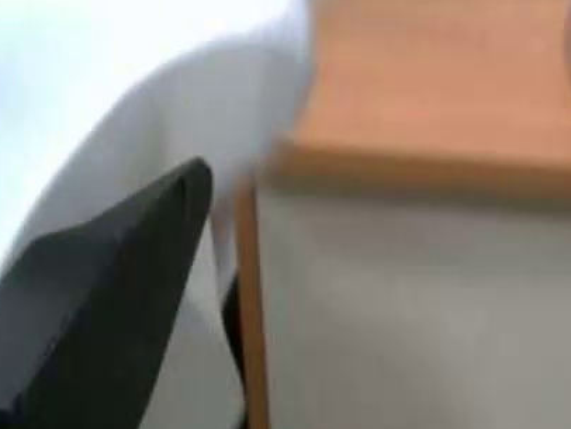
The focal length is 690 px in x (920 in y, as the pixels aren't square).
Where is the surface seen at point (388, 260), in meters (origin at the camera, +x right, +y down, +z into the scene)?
(0.057, 0.019, 0.377)

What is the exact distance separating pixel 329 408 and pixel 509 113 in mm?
171

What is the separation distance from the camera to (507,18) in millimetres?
498

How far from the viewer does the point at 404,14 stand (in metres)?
0.523

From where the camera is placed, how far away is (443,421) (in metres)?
0.404

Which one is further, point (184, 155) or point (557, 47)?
point (557, 47)

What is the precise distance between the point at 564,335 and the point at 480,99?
0.111 m

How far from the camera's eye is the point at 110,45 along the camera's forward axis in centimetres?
11.6

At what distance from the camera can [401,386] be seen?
40.3 cm

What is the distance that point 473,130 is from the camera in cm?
35.0

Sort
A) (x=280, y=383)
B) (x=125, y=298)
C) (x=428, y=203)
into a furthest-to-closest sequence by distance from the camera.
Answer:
(x=280, y=383) > (x=428, y=203) > (x=125, y=298)

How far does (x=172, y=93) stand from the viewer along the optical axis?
114 millimetres

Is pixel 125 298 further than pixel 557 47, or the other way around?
pixel 557 47

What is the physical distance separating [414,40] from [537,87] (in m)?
0.108

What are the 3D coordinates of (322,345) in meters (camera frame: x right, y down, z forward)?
(0.023, 0.057, 0.409)

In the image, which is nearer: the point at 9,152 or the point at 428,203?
the point at 9,152

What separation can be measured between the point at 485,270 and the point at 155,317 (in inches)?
11.11

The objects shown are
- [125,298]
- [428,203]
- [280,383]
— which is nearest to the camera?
[125,298]

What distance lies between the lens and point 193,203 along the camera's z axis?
0.122 meters

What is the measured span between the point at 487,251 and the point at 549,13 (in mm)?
223

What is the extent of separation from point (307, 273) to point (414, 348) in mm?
69

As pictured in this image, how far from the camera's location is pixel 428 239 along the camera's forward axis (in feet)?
1.197

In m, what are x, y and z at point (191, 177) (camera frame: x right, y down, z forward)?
(-0.015, -0.005, 0.120)
